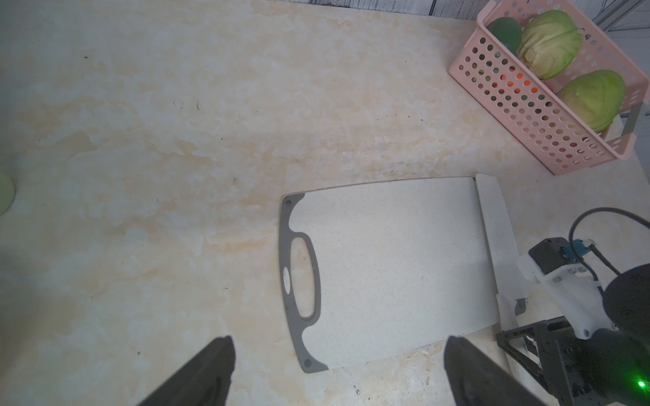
Straight-line distance, the spot at (105, 349) to the marbled worktop at (141, 122): 22.8 cm.
The marbled worktop at (141, 122) sits 27.0 cm from the camera.
Along the viewing axis, the spot at (487, 171) lies beyond the spot at (210, 105) by 7.7 cm.
The extra depth of the spot at (587, 205) over the spot at (568, 253) is 17.3 cm.
The camera depth at the spot at (105, 349) is 21.6 cm.
